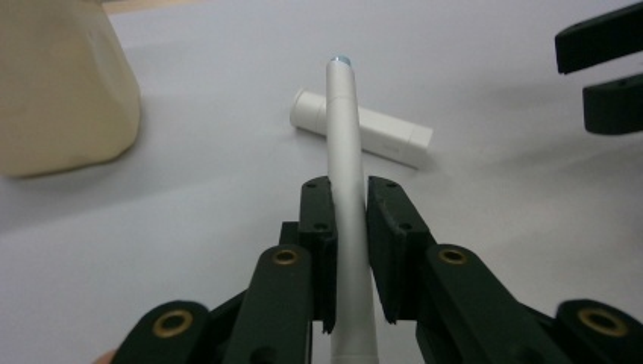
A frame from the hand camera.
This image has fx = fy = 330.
**Question:** What's the camera depth reading for the point at [569, 279]? Give it in inches.
**Answer:** ~6.3 in

**Question:** Depth-wise, which is further back, the point at [117, 112] or the point at [448, 94]?
**Answer:** The point at [448, 94]

**Question:** Is the point at [296, 38] less than 24 in away from where the picture was taken? Write 1 for yes and 0 for no.
**Answer:** 1

**Question:** the depth at the point at [610, 246]? Give it in inches.
**Answer:** ~6.8 in

**Question:** the camera and the point at [197, 216] less than 20 in apart? Write 1 for yes and 0 for no.
**Answer:** 1

**Question:** Find the depth of the point at [31, 199]. Give it in inches.
**Answer:** ~7.4 in

